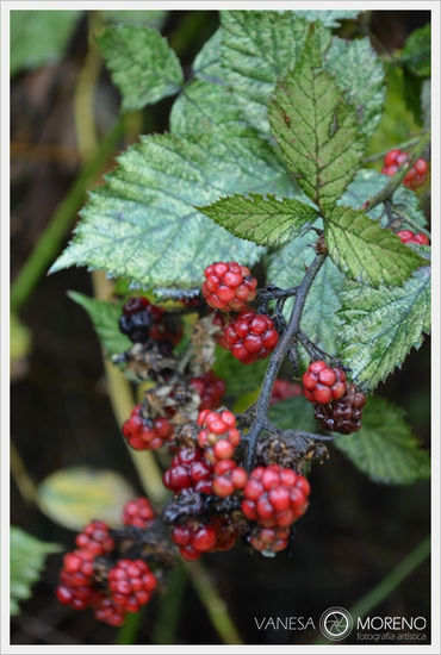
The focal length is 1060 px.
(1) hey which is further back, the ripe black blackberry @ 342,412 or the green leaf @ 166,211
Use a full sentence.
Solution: Ranking the ripe black blackberry @ 342,412 and the green leaf @ 166,211 by depth, the farther comes out as the green leaf.
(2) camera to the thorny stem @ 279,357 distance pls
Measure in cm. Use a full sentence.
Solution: The camera depth at the thorny stem @ 279,357 is 21.9 cm.
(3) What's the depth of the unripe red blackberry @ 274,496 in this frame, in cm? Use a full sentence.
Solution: In camera coordinates, the unripe red blackberry @ 274,496 has a depth of 20.4 cm.
